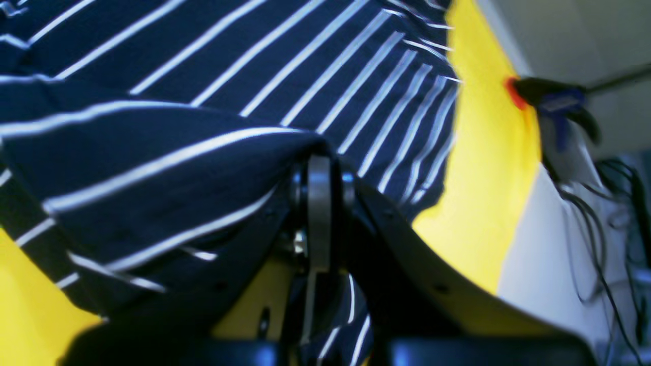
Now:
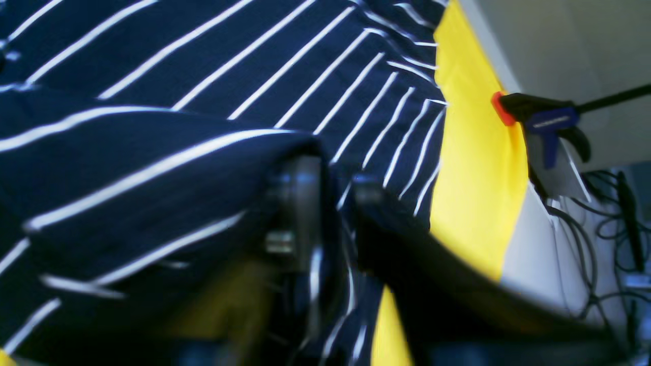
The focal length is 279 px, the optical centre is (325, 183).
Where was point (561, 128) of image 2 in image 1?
[571, 111]
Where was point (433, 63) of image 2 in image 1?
[446, 44]
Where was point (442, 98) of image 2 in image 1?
[457, 78]
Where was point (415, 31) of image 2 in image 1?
[429, 14]
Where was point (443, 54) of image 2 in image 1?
[457, 38]
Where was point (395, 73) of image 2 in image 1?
[414, 52]
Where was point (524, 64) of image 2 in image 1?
[537, 51]
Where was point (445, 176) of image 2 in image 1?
[459, 151]
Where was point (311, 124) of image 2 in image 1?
[339, 91]
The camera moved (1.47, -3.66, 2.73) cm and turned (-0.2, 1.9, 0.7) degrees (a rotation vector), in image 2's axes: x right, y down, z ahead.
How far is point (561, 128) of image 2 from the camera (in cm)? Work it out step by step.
Match in image 1: (571, 111)
Lens distortion: small
With the camera's turn undone = (571, 111) rotated by (0.2, -1.9, -0.7) degrees = (554, 109)
Disparity in y = 109 - 128 = -19 px
Pixels from centre = 109 - 183 = -74 px
Depth = (focal length · move down - pixels from centre · move ahead) / disparity = (279 · (-3.66) - (-74) · 2.73) / (-19) = (-1021.14 - (-202.02)) / (-19) = -819.12 / (-19) = 43.1 cm
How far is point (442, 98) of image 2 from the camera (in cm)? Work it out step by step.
Match in image 1: (457, 78)
Lens distortion: small
With the camera's turn undone = (457, 78) rotated by (0.2, -1.9, -0.7) degrees = (445, 77)
Disparity in y = 77 - 98 = -21 px
Pixels from centre = 77 - 183 = -106 px
Depth = (focal length · move down - pixels from centre · move ahead) / disparity = (279 · (-3.66) - (-106) · 2.73) / (-21) = (-1021.14 - (-289.38)) / (-21) = -731.76 / (-21) = 34.8 cm
